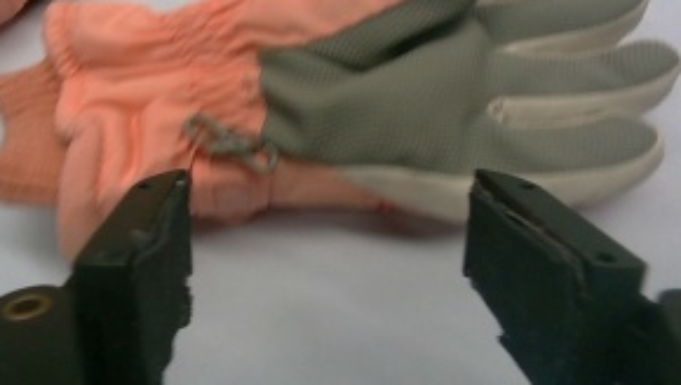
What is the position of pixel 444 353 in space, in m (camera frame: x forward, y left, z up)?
(0.159, -0.031, -0.048)

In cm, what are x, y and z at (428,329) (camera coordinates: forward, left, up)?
(16.2, -2.6, -4.2)

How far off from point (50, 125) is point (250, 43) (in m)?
0.068

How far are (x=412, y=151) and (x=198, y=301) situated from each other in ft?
0.267

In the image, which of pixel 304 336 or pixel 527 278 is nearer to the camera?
pixel 527 278

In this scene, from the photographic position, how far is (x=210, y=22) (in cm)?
15.4

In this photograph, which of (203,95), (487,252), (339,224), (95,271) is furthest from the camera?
(339,224)

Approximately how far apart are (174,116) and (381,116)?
6.0 cm

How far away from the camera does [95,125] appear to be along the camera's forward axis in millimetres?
142

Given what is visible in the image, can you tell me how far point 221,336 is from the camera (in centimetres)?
15.6

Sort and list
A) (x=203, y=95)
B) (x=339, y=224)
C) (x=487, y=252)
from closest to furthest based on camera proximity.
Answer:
(x=487, y=252)
(x=203, y=95)
(x=339, y=224)

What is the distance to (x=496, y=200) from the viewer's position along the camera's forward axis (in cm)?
9.5

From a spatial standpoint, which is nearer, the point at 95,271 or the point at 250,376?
the point at 95,271

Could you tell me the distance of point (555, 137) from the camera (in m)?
0.165

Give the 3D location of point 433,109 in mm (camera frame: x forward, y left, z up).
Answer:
(152, -27, 24)

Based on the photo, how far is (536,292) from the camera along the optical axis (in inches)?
3.23

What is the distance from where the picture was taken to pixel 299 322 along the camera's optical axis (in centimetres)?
16.0

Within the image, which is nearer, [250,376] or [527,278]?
[527,278]

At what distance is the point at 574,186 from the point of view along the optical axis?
0.161 meters

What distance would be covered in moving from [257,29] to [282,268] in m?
0.077

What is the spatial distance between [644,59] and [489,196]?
0.114 m

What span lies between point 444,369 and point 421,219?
49 millimetres

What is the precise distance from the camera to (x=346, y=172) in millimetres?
151
